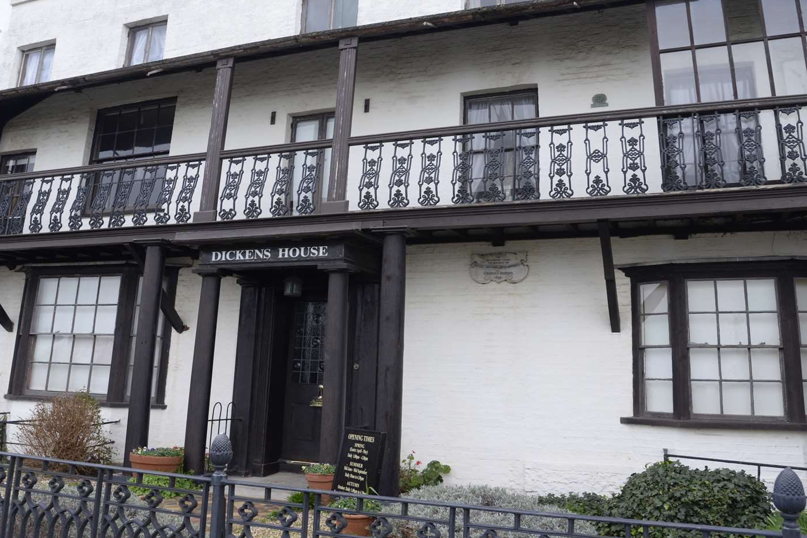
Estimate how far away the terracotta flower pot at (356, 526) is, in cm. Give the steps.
Opposite edges: (343, 518), (374, 519)
True size: about 29.4 cm
Size in the image = sqrt((374 - 343)^2 + (519 - 518)^2) = 31 px
Focal length: about 700 px
Depth = focal length * true size / size in the image = 700 * 29.4 / 31 = 663.9 cm
